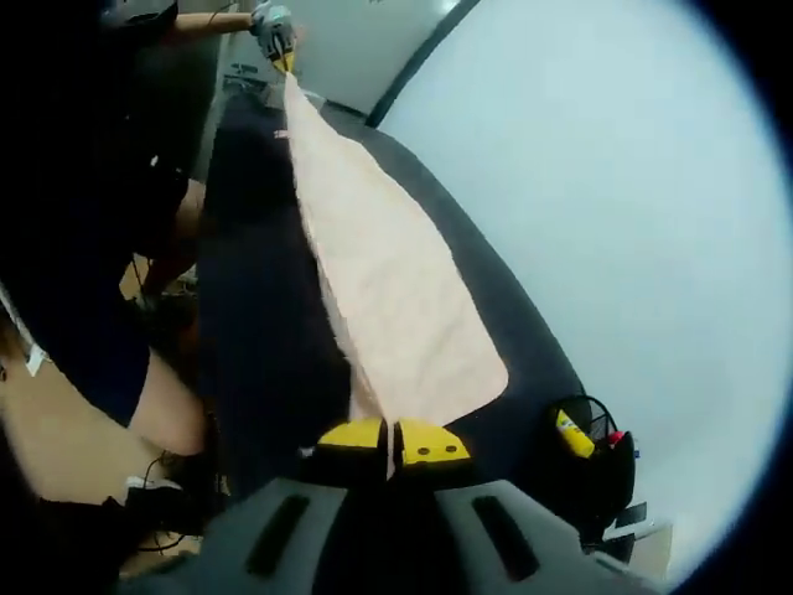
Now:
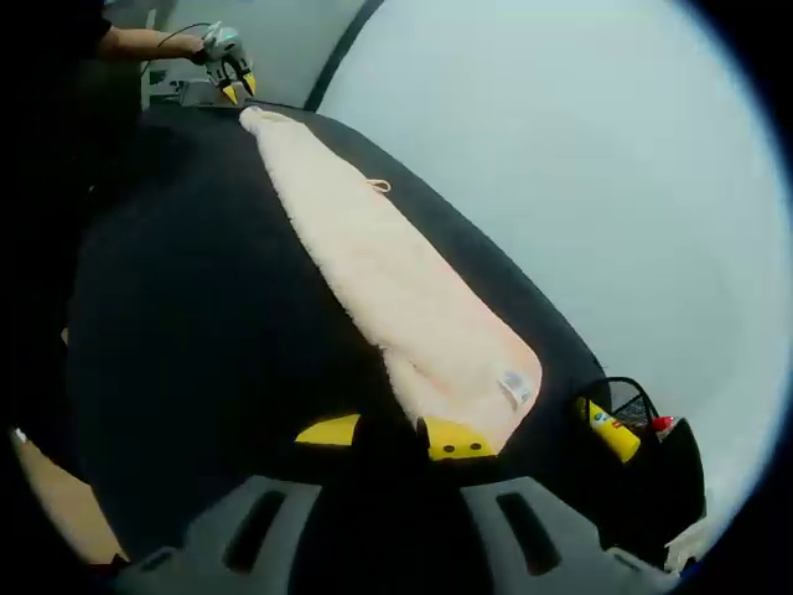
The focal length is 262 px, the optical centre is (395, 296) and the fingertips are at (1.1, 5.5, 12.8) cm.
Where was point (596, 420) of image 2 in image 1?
[562, 425]
